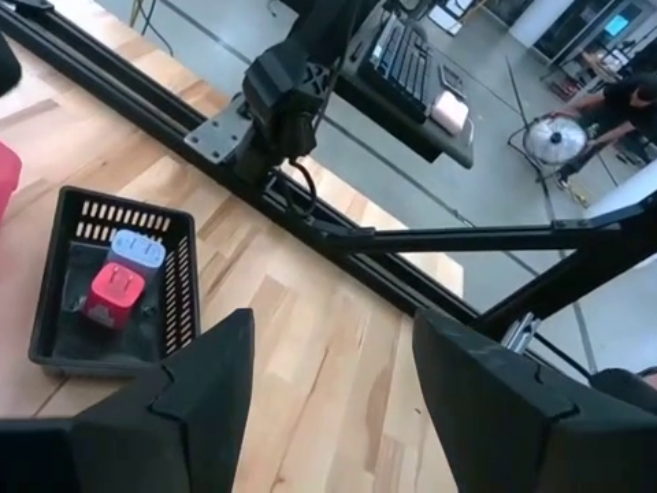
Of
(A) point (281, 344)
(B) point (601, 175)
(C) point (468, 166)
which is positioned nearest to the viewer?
(A) point (281, 344)

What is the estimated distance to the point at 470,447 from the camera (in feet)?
0.27

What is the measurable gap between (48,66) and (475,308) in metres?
0.62

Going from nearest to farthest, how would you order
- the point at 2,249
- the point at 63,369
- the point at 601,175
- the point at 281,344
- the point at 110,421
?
1. the point at 110,421
2. the point at 63,369
3. the point at 2,249
4. the point at 281,344
5. the point at 601,175

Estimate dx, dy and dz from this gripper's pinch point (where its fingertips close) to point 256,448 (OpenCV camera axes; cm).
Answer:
(-6.1, 14.5, 24.7)

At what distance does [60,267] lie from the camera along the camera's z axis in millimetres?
339

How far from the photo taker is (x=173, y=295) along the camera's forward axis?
37.6 cm

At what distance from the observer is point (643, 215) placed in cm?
44.6

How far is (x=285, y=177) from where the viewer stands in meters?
0.59

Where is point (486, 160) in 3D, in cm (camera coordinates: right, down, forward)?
(124.9, -68.1, 363.1)

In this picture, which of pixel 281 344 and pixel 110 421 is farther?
pixel 281 344

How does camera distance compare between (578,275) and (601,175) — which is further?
(601,175)

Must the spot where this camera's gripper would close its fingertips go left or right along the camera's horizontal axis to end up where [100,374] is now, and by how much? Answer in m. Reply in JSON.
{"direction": "left", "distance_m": 0.160}

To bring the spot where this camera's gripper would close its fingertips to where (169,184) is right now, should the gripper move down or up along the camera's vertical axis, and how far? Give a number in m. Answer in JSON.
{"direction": "up", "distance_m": 0.090}

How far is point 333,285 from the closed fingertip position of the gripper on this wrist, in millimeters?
426

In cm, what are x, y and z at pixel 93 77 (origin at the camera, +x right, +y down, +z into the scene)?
(-27.7, -19.9, 50.1)

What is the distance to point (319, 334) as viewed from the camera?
47.4 centimetres

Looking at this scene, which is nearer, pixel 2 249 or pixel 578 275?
pixel 2 249

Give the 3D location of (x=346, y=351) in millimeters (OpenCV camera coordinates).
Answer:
(19, 113, 481)

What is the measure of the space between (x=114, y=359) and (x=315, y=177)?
0.40 meters

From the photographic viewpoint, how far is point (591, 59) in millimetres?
4184

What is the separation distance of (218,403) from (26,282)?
0.34m

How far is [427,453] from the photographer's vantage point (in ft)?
1.49

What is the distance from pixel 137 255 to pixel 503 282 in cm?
245.6

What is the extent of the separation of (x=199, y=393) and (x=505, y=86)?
4.86 meters

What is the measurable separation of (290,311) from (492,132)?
13.635ft

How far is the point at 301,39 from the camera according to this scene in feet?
1.46
